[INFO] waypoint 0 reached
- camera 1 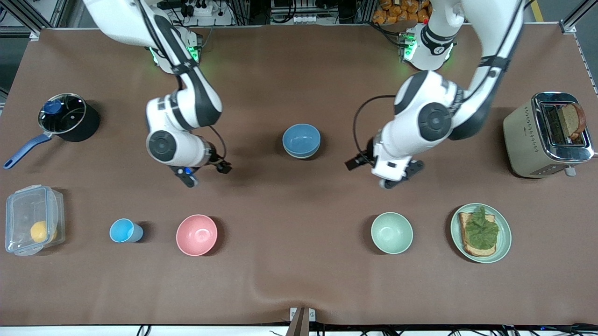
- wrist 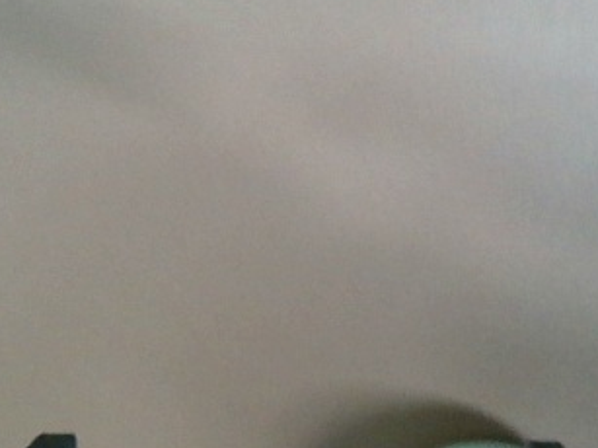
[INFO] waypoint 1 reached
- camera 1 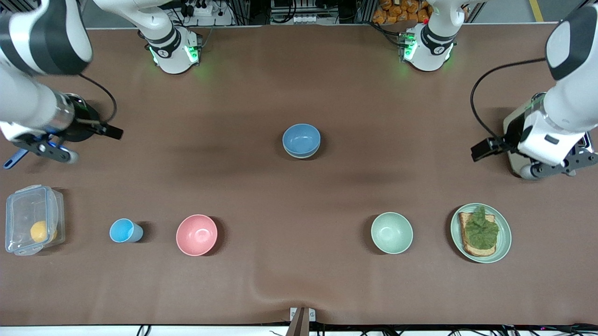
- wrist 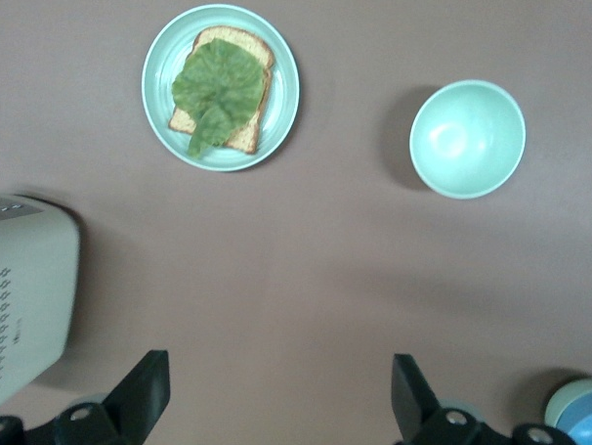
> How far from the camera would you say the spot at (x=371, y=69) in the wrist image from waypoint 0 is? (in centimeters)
approx. 34.7 cm
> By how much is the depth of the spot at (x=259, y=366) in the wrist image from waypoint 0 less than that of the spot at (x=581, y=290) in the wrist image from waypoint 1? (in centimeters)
10.7 cm
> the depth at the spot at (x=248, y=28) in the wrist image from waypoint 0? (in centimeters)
approx. 34.0 cm
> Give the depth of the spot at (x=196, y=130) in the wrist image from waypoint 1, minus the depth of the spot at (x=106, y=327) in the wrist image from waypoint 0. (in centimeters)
7.8 cm
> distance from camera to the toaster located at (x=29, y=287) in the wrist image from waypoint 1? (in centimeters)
approx. 44.6 cm
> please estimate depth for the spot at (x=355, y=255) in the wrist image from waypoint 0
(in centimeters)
approx. 38.5 cm
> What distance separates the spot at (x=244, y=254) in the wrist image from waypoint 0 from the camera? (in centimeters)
approx. 38.4 cm
